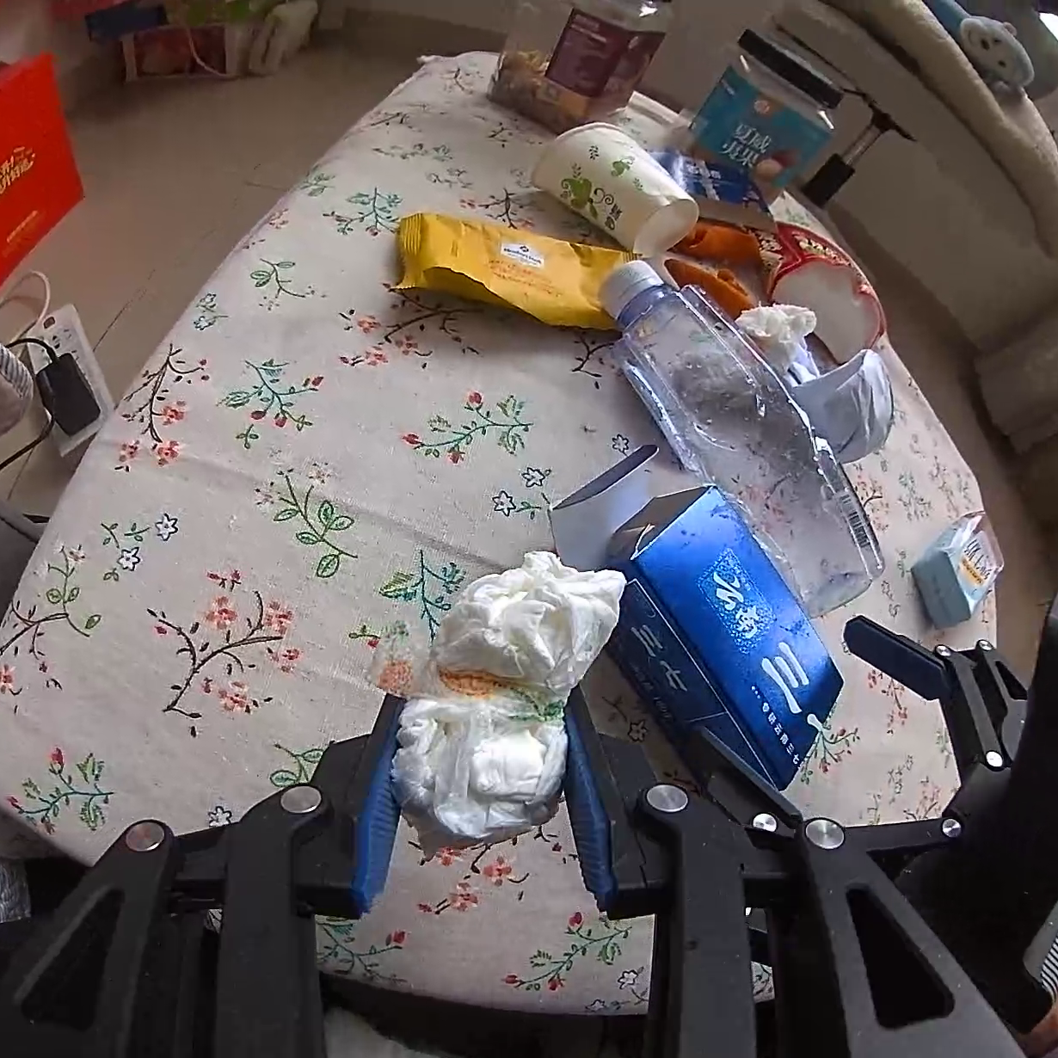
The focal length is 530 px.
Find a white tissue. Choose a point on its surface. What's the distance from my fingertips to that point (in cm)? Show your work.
Where the fingertips would meet: at (482, 708), depth ≈ 13.1 cm
White tissue: at (482, 751), depth ≈ 9.4 cm
Forward = object depth - fingertip depth = 9.4 - 13.1 = -3.7 cm
Right of the fingertips ≈ 0.0 cm
Down from the fingertips ≈ -0.1 cm
Distance = √(forward² + right² + down²) = √((-3.7)² + 0.0² + (-0.1)²) = 3.7 cm
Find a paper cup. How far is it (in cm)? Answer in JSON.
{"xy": [597, 169], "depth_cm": 23.3}
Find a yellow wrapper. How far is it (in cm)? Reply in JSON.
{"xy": [501, 266], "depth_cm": 22.5}
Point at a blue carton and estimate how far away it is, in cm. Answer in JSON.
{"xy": [716, 642], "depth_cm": 16.7}
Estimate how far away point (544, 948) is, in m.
0.163
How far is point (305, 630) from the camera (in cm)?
17.3
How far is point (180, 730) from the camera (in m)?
0.153
